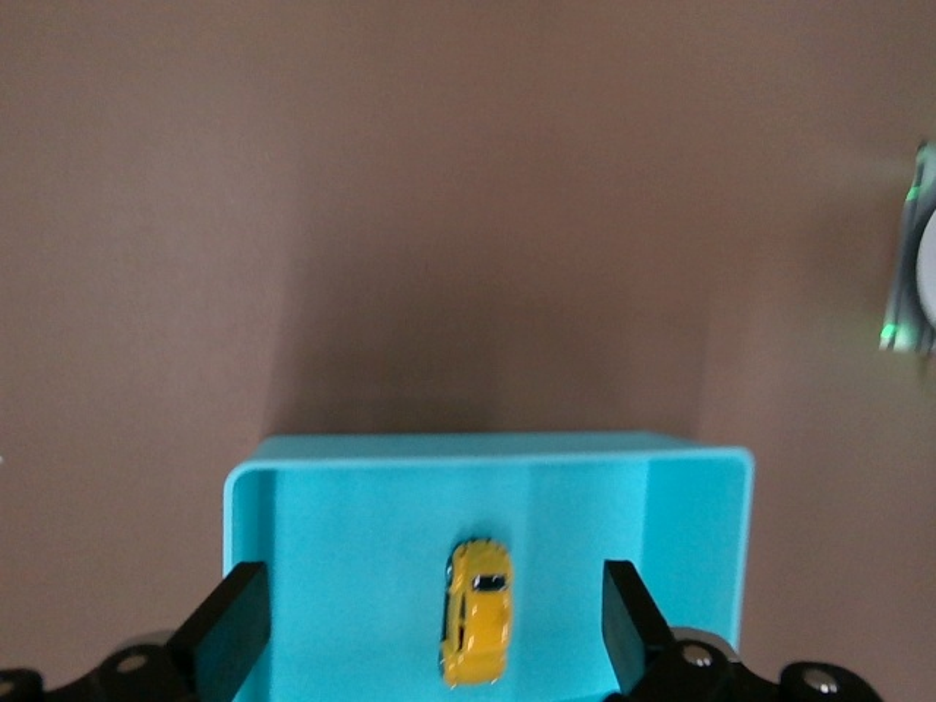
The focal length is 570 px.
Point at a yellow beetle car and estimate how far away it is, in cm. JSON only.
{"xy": [478, 574], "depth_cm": 38.5}
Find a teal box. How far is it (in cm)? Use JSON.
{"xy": [356, 519], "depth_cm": 38.9}
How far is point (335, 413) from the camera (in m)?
0.382
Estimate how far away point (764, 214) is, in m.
0.480
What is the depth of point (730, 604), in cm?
39.4
